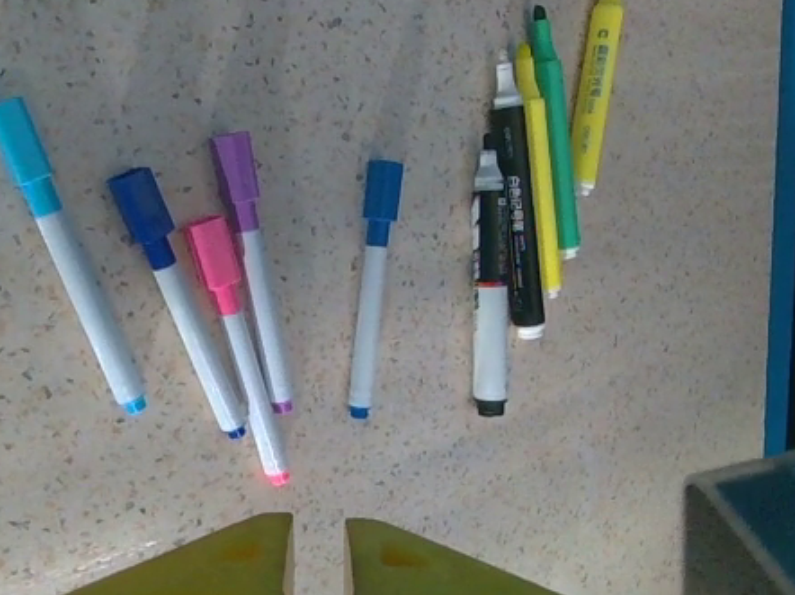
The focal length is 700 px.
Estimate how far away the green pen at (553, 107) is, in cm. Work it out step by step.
True size ≈ 12.3 cm
Opposite edges: (539, 5), (574, 257)
Size in pixels = √((574 - 539)² + (257 - 5)²) = 254 px
Distance from the camera = focal length × true size / size in pixels = 700 × 12.3 / 254 = 33.9 cm
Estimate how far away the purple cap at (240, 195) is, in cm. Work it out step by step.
True size ≈ 3.4 cm
Opposite edges: (228, 133), (247, 230)
Size in pixels = √((247 - 228)² + (230 - 133)²) = 99 px
Distance from the camera = focal length × true size / size in pixels = 700 × 3.4 / 99 = 24.0 cm
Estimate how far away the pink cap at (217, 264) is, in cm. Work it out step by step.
True size ≈ 3.5 cm
Opposite edges: (203, 220), (232, 312)
Size in pixels = √((232 - 203)² + (312 - 220)²) = 96 px
Distance from the camera = focal length × true size / size in pixels = 700 × 3.5 / 96 = 25.5 cm
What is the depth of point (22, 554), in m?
0.228
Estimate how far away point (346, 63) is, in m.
0.280
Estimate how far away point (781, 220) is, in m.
0.540
